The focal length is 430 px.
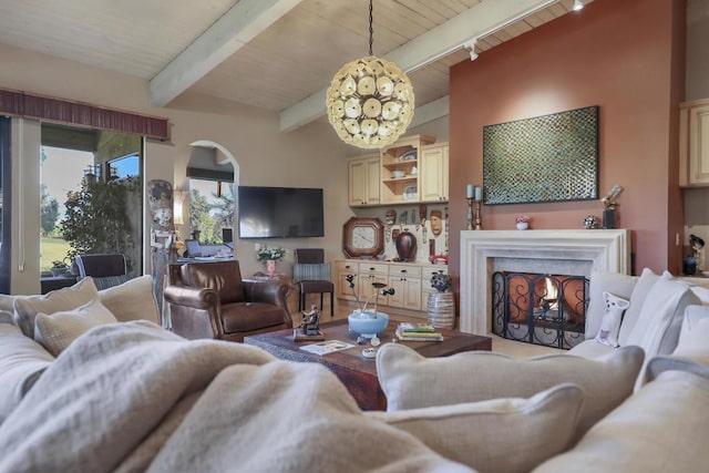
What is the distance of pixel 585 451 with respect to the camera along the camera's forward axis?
575 mm

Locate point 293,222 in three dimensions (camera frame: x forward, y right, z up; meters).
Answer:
(5.98, -0.86, 0.20)

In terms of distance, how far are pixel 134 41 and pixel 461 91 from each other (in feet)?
11.2

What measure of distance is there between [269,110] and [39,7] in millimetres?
2826

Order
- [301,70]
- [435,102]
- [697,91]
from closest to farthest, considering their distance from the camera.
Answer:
[697,91] < [301,70] < [435,102]

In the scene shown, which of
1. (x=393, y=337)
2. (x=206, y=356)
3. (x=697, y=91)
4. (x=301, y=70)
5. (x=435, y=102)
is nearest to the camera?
(x=206, y=356)

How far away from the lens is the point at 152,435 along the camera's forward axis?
0.56 m

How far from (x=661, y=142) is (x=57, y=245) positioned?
225 inches

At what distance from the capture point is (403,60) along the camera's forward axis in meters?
4.49

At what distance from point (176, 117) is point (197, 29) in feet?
4.52

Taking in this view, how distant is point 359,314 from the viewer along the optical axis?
2857mm

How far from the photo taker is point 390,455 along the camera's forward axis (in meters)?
0.52

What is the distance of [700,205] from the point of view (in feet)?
12.8

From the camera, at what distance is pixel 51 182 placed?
14.0 ft

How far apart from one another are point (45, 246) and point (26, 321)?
10.6ft

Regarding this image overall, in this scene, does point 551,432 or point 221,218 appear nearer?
point 551,432

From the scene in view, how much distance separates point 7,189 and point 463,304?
4.64 metres

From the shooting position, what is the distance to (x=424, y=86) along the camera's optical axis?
5535mm

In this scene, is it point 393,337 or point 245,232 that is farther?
point 245,232

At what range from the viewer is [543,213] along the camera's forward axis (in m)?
4.34

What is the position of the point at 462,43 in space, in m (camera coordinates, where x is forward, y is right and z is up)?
(4.02, 1.02, 1.81)

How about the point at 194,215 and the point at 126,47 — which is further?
the point at 194,215

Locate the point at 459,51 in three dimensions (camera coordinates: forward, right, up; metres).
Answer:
(4.68, 1.15, 2.03)
